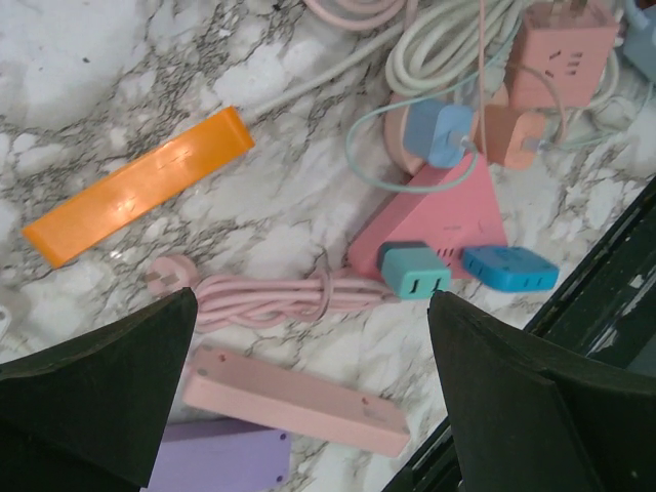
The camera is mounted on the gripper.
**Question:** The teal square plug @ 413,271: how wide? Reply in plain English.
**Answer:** The real width of the teal square plug @ 413,271 is roughly 5.2 cm.

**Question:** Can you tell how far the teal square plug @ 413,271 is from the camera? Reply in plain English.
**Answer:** The camera sees the teal square plug @ 413,271 at a depth of 28.4 cm.

